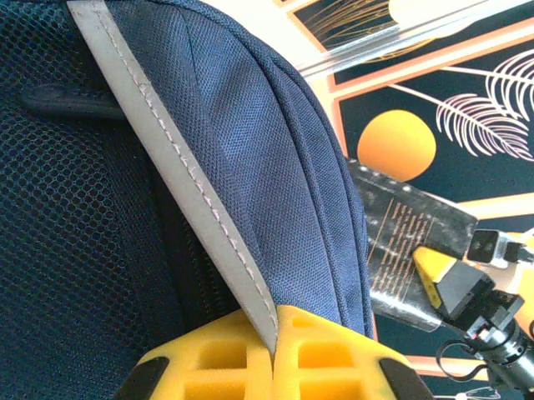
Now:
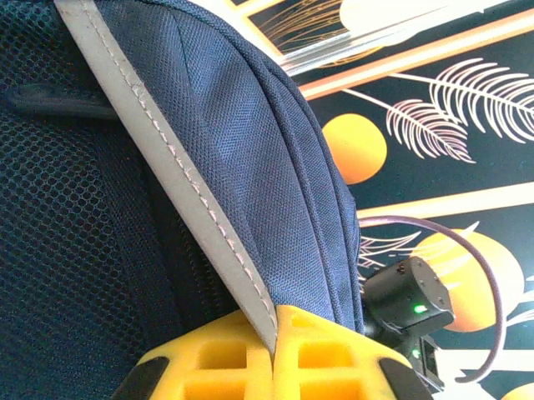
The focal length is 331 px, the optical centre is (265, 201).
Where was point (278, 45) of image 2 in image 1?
[322, 41]
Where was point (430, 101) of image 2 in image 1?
[485, 95]
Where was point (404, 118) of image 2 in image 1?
[456, 114]
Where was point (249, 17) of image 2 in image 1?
[295, 13]
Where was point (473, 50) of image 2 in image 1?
out of view
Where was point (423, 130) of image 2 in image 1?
[477, 126]
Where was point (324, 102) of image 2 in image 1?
[369, 98]
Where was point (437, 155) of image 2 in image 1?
[493, 153]
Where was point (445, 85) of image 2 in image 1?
[503, 77]
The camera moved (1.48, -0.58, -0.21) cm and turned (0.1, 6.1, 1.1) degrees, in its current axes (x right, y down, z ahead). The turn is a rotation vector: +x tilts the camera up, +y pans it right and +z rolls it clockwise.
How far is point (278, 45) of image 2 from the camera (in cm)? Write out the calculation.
In image 1: (322, 41)
Lens distortion: small
Corrected for the turn = (322, 41) rotated by (-0.1, -6.1, -1.1) degrees = (283, 43)
Shift in x = 283 - 278 = 5 px, too small to triangulate
Depth: about 79.4 cm
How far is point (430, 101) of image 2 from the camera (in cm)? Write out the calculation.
In image 1: (485, 95)
Lens distortion: small
Corrected for the turn = (485, 95) rotated by (-0.1, -6.1, -1.1) degrees = (435, 98)
Shift in x = 435 - 430 = 5 px, too small to triangulate
Depth: about 75.5 cm
